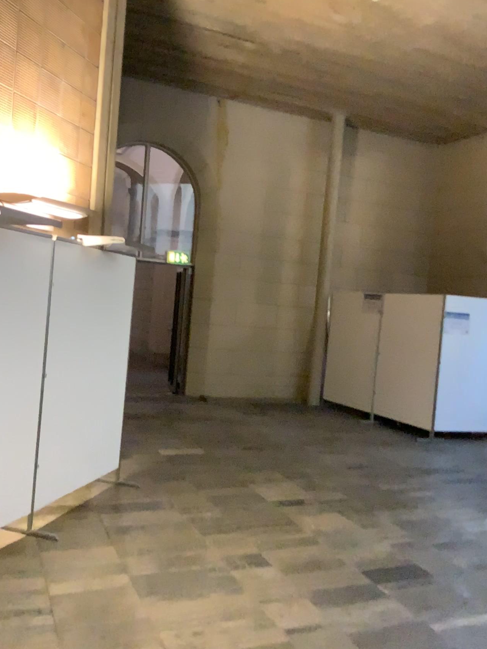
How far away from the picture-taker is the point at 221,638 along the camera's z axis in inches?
115

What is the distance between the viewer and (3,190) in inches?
148

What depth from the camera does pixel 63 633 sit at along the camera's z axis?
2.87 m

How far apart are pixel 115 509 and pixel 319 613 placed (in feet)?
6.24

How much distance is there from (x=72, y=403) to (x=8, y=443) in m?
0.71

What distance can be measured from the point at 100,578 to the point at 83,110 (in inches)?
129

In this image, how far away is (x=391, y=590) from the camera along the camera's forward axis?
3631 millimetres

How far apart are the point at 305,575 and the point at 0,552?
6.05 ft

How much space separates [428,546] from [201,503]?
1.74 metres

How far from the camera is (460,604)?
3532 mm

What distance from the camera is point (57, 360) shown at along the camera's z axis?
4.08 meters

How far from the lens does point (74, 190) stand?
4.50 meters

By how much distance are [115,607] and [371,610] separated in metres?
1.39

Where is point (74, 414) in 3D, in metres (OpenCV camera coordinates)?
(-1.21, 0.65, 4.36)

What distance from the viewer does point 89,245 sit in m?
4.29

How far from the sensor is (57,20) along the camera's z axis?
13.6 ft

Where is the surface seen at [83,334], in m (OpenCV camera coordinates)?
(-1.15, 0.07, 4.38)

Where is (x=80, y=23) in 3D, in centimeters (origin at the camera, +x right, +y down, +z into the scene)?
(-119, -220, 445)
